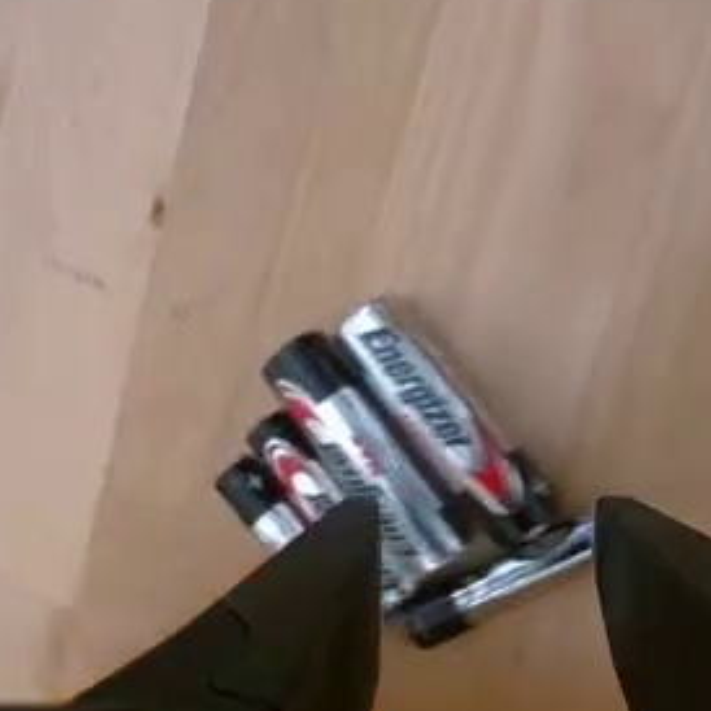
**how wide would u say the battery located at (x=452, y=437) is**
1.3 cm

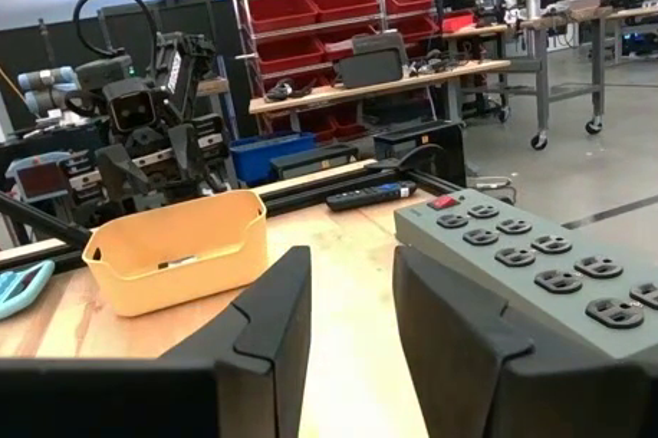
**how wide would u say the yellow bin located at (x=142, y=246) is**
18.5 cm

